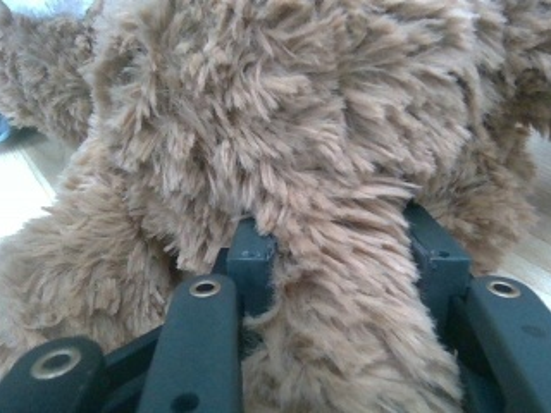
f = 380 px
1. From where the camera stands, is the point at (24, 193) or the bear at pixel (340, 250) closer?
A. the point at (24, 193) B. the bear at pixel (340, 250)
B
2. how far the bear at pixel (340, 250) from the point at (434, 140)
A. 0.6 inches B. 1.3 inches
B
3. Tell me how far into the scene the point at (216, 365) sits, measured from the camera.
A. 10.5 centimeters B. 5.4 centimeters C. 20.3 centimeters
B
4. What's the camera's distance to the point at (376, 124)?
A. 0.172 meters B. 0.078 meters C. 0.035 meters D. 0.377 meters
B
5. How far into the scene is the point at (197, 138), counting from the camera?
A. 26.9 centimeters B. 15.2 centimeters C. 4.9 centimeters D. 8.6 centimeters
D
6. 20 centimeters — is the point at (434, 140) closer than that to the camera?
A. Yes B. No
A
